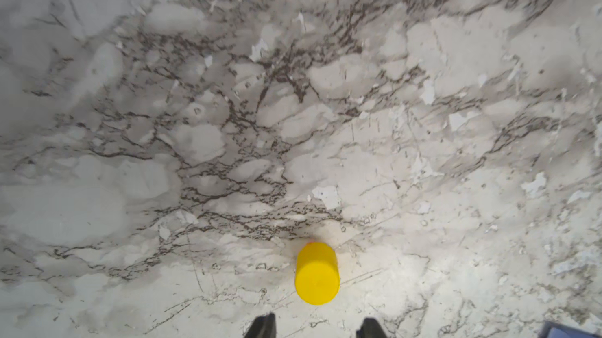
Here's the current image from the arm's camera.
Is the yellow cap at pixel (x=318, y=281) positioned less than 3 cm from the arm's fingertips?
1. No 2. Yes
1
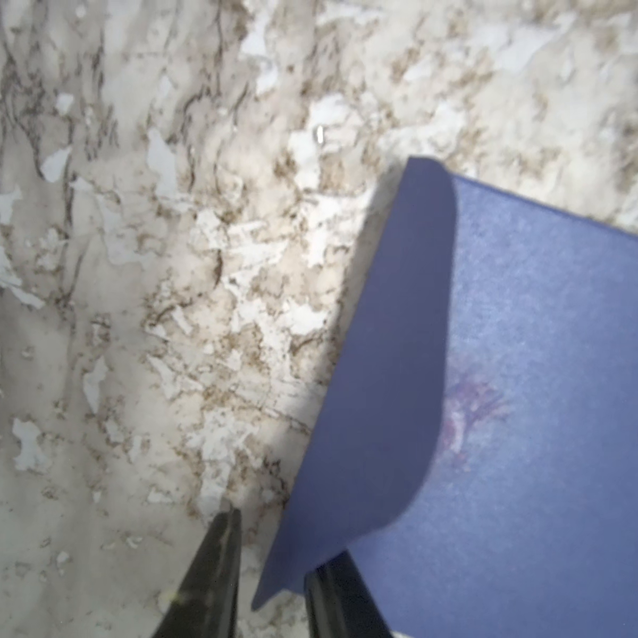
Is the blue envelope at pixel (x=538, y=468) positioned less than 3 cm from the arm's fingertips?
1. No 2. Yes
1
